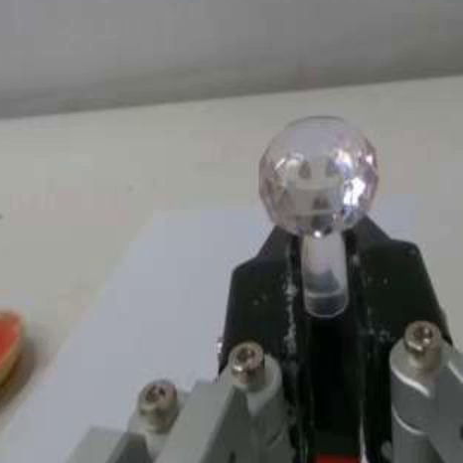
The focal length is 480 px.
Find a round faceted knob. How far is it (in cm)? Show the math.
Pixel: (317, 166)
Endpoints: (259, 176), (377, 176)
Apparent span = 377 − 259 = 118 px
True span ≈ 2.7 cm
Depth = focal length × true span ÷ apparent span = 480 × 2.7 ÷ 118 = 11.0 cm
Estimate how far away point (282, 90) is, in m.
0.57
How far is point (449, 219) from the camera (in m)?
0.33
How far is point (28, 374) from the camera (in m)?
0.29
